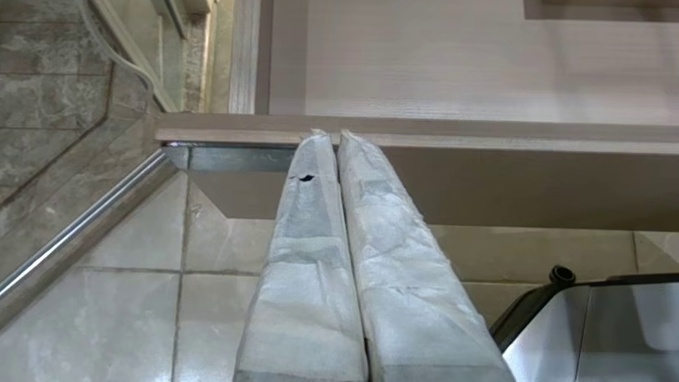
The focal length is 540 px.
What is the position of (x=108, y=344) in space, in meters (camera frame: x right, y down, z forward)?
(-0.272, 0.181, 0.621)

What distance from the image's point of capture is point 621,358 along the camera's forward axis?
0.46 m

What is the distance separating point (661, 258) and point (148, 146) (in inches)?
25.30

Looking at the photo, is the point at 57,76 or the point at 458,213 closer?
the point at 458,213

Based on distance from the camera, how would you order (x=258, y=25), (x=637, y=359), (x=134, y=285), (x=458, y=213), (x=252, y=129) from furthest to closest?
(x=134, y=285), (x=637, y=359), (x=458, y=213), (x=258, y=25), (x=252, y=129)

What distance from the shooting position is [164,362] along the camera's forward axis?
624mm

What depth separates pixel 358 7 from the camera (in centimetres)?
47.1

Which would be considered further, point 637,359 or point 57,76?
point 57,76

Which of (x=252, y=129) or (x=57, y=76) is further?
(x=57, y=76)

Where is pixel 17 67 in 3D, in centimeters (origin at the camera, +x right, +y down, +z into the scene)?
(-42.2, -16.1, 67.1)

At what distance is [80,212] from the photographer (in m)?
0.63

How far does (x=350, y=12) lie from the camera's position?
0.47 m

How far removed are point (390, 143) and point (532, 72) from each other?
0.851 ft

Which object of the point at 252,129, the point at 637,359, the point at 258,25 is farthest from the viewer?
the point at 637,359

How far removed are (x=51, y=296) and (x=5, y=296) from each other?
0.05 m

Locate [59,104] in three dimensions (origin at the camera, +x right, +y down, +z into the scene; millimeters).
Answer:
(-359, -110, 664)

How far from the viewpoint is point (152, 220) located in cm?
65.8

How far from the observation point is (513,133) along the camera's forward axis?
0.888ft

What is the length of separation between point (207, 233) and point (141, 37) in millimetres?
259

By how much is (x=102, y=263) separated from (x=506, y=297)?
0.49 m

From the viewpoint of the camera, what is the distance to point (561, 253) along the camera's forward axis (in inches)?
27.68

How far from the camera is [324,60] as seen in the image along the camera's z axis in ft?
1.50

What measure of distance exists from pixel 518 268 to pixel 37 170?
604 mm
